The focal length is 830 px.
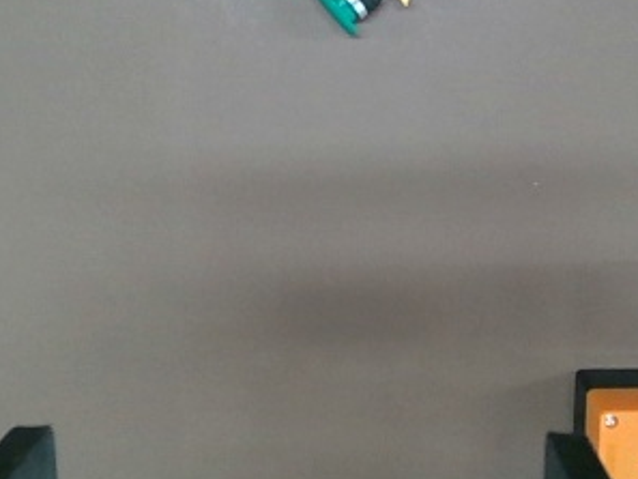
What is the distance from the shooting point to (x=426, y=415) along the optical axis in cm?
58.4

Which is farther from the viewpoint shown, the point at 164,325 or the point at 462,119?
the point at 164,325

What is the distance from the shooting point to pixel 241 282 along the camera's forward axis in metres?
0.566

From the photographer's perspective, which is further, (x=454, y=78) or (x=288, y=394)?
(x=288, y=394)

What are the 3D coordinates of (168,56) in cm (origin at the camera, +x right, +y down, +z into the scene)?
(-9.6, -11.7, 52.8)

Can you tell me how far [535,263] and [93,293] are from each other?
0.973ft

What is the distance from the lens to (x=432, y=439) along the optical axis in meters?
0.588

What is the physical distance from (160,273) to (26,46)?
171 mm

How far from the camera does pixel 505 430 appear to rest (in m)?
0.583

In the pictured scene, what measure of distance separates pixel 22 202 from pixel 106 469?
0.196 m

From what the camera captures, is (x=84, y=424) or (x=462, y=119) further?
(x=84, y=424)

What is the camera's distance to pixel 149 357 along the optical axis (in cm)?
58.4

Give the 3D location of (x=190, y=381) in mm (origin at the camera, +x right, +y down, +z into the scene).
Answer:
(-87, 95, 586)

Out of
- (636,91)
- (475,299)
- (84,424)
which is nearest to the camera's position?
(636,91)

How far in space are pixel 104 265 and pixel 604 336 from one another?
13.36 inches

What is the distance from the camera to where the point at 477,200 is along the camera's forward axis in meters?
0.541

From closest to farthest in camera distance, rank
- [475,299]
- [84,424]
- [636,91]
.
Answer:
[636,91], [475,299], [84,424]

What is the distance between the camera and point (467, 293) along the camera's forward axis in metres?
0.559

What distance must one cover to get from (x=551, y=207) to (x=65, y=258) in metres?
0.324

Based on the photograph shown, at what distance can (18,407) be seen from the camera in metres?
0.599

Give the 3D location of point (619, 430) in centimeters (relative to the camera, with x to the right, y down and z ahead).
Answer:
(18.5, 11.7, 51.5)

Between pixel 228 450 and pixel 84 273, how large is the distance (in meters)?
0.157

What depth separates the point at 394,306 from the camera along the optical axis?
56.4 centimetres
